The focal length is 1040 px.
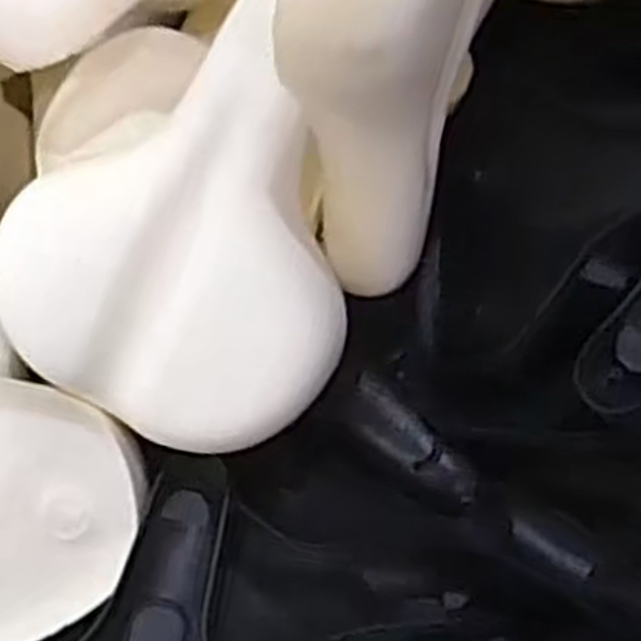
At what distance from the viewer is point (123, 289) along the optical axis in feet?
1.773

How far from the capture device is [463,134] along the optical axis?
0.639 m

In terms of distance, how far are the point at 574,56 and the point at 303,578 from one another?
0.339 meters

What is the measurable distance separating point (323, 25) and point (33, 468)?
30.3 cm

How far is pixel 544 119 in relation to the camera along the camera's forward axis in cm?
60.7

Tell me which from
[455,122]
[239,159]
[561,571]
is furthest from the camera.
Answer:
[455,122]

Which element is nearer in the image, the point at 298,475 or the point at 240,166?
the point at 240,166

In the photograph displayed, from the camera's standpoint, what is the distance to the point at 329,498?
2.007 ft

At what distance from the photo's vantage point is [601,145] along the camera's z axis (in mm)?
579

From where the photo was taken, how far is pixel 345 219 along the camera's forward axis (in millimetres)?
564

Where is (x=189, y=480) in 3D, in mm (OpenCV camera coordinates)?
(-73, 89, 574)

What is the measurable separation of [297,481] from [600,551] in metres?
0.171

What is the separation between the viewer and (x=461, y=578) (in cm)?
60.4

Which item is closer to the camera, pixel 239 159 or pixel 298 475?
pixel 239 159

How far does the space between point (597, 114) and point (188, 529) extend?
0.321m

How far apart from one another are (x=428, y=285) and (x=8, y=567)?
0.305 m

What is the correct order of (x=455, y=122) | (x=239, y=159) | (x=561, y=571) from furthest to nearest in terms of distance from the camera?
(x=455, y=122) → (x=561, y=571) → (x=239, y=159)

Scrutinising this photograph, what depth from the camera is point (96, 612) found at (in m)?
0.567

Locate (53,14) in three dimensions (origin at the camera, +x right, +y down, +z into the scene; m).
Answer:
(-0.144, -0.165, 0.549)

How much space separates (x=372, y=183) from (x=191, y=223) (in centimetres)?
9.8

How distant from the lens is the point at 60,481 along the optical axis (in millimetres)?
585

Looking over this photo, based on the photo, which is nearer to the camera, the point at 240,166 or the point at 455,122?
the point at 240,166

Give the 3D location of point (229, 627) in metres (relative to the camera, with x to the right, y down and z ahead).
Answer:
(-0.054, 0.183, 0.616)
